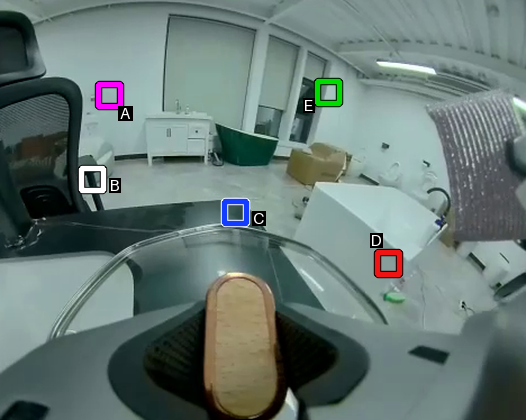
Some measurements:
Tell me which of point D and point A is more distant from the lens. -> Point A, by depth.
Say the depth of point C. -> I'd estimate 29 centimetres.
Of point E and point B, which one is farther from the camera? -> Point E, I'd say.
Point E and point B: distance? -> About 471 centimetres apart.
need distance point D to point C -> That's roughly 84 centimetres.
